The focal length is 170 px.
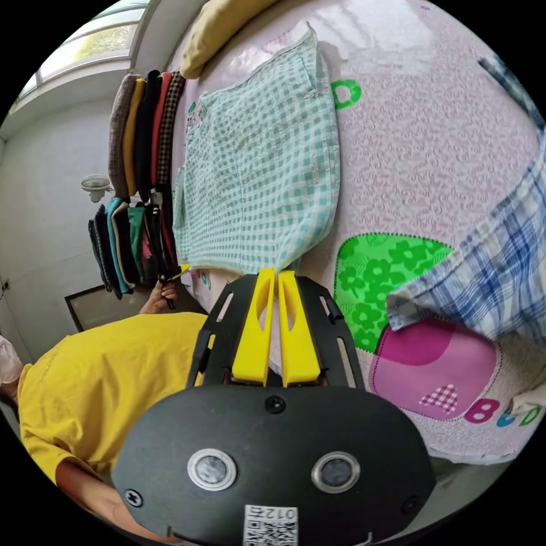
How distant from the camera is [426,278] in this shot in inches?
4.26

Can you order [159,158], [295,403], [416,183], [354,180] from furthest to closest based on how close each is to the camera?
[159,158] > [354,180] > [416,183] > [295,403]

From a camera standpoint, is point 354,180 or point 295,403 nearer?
point 295,403

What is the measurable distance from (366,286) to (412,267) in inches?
2.39

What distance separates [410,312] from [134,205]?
1.291 m

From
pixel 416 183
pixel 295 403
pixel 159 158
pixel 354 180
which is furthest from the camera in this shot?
pixel 159 158

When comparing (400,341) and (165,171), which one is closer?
(400,341)

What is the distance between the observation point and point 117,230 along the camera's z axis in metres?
0.731

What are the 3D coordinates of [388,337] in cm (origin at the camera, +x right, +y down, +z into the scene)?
(14.3, 8.0, 18.0)

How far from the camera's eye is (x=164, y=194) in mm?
860

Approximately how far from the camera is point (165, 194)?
85.5cm

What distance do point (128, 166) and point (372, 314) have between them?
118.8 cm

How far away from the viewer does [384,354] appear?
18.5cm

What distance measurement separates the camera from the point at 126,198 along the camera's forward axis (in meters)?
0.759

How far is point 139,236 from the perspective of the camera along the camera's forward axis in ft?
2.626

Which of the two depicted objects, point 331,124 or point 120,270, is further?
point 120,270

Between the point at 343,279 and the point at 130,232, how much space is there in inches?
43.43

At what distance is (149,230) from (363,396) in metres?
1.146

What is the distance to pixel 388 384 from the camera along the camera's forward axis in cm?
18.0

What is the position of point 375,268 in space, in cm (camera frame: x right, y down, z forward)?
(12.1, -0.5, 18.3)

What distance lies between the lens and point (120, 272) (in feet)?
2.538

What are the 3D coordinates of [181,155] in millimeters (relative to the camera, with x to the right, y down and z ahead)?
(-389, -502, 579)

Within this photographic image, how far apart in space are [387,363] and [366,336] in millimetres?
49
